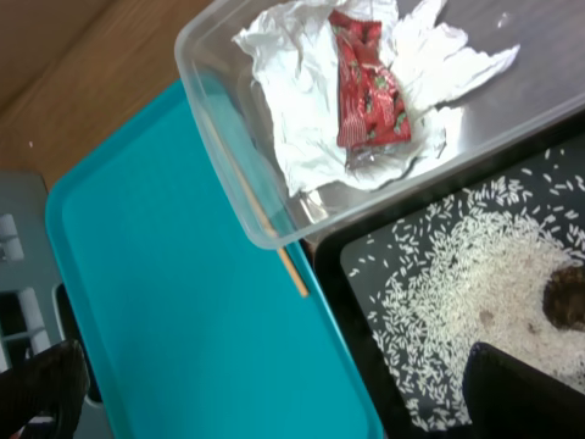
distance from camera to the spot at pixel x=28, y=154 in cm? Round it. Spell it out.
Fifty-three centimetres

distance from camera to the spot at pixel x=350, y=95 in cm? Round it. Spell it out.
Thirty-one centimetres

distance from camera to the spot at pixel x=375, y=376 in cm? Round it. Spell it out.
Thirty-three centimetres

